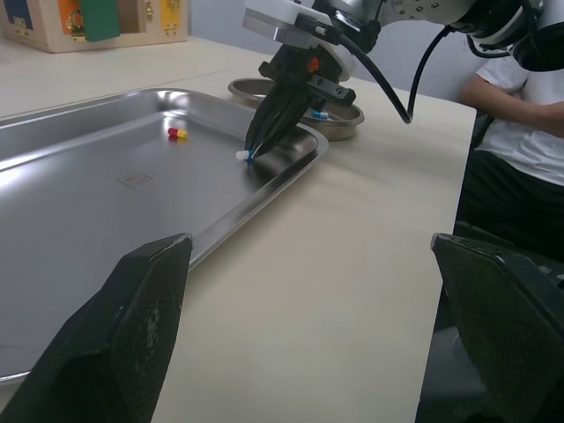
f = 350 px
Q1. Distance from the white shirt at (530, 151) to the point at (294, 399)?
A1. They're about 113.4 cm apart.

Q2. Can you tell how far the point at (284, 295) is from the camera?
A2. 18.8 cm from the camera.

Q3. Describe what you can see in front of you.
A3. A pale tabletop holds a large shallow metal tray with a few small colourful pieces in it, and a robot arm with a dark gripper is reaching into the tray. Behind the arm is a smaller round metal dish, and a wooden item with colourful panels stands at the back left. Someone in a white top and dark trousers sits at the right, and two dark gripper fingers show in the foreground.

Q4. Compute the depth of the point at (171, 118) in camera coordinates.
A4. The point at (171, 118) sits about 37.0 cm away.

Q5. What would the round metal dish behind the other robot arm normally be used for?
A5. It is normally used for holding small items.

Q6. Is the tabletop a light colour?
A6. Yes, the tabletop is a pale cream colour.

Q7. Give me the range from the camera to the point at (56, 121).
A7. Roughly 28.2 cm from the viewpoint.

